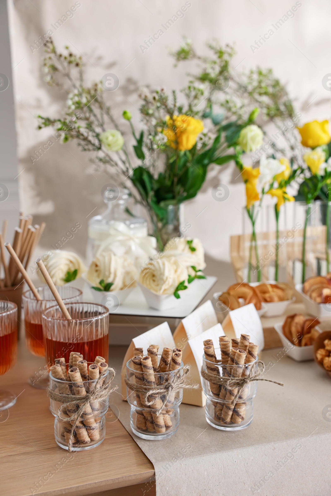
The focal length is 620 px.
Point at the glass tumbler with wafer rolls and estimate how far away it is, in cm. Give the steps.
Pixel: (91, 411)
Edges: (77, 353), (81, 450)
Size in the image = √((81 − 77)² + (450 − 353)²) = 97 px
True size ≈ 12.9 cm
Distance = focal length × true size / size in the image = 620 × 12.9 / 97 = 82.5 cm
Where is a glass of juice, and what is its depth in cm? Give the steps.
Pixel: (37, 323)
Edges: (30, 385), (48, 287)
Size in the image = √((48 − 30)² + (385 − 287)²) = 100 px
True size ≈ 16.2 cm
Distance = focal length × true size / size in the image = 620 × 16.2 / 100 = 100.4 cm
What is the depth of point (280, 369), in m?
1.047
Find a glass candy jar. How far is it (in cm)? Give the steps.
Pixel: (148, 414)
Edges: (156, 440), (158, 354)
Size in the image = √((158 − 156)² + (440 − 354)²) = 86 px
True size ≈ 11.6 cm
Distance = focal length × true size / size in the image = 620 × 11.6 / 86 = 83.6 cm
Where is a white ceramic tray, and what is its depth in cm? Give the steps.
Pixel: (144, 308)
Edges: (83, 300), (206, 293)
Size in the image = √((206 − 83)² + (300 − 293)²) = 123 px
True size ≈ 22.7 cm
Distance = focal length × true size / size in the image = 620 × 22.7 / 123 = 114.4 cm
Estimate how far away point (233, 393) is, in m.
0.845
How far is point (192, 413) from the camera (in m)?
0.910
